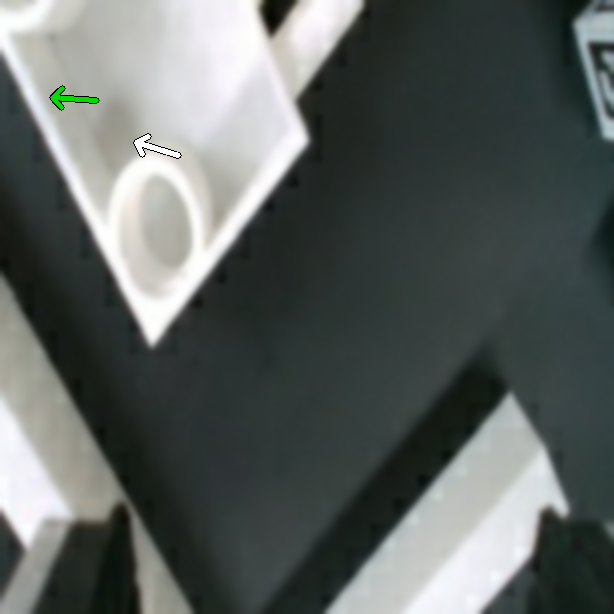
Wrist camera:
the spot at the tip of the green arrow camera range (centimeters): 16.3
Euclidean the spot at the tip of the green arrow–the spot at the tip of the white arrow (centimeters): 3.0
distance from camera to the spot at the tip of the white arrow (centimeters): 18.5
